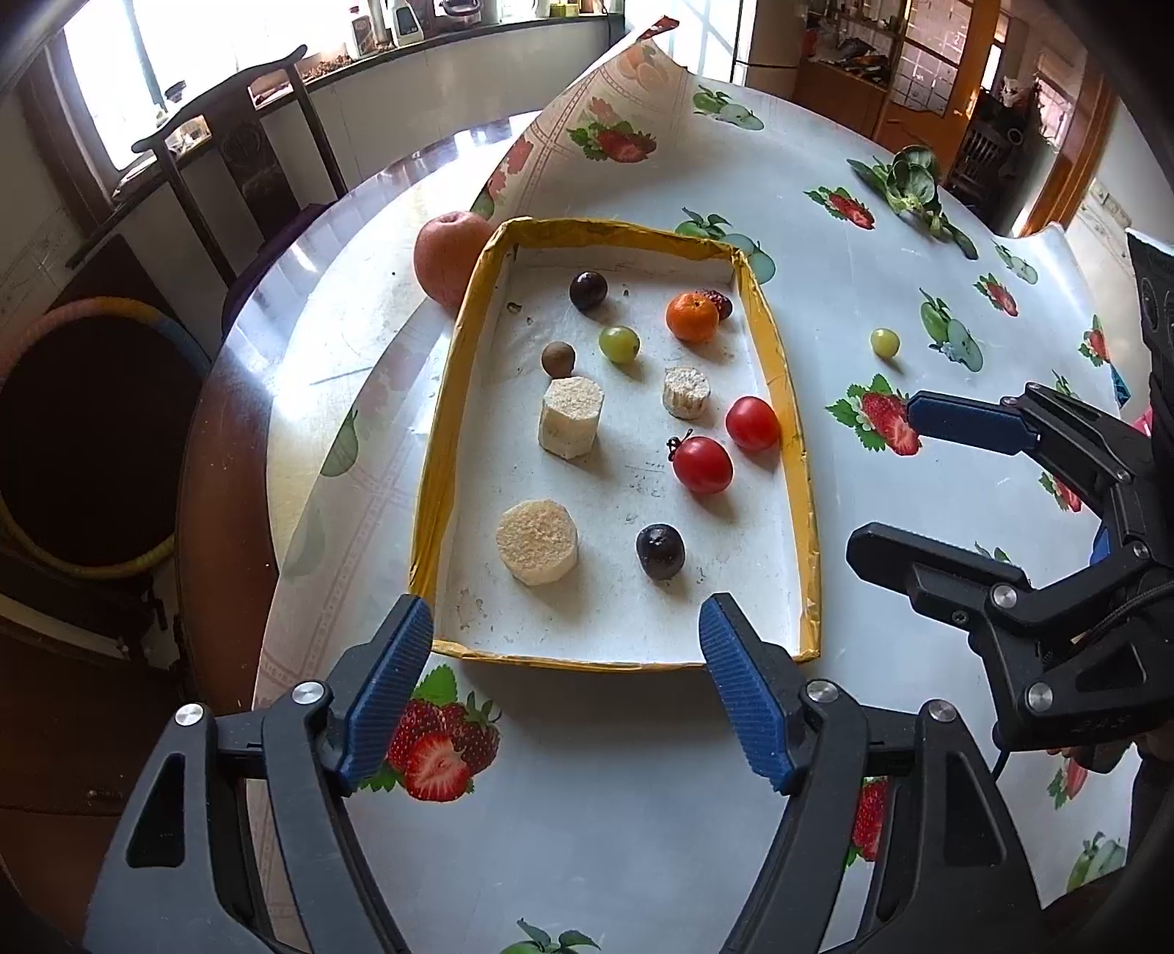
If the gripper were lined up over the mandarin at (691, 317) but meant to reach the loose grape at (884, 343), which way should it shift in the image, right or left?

Right

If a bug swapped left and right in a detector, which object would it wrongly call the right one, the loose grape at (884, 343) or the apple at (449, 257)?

The apple

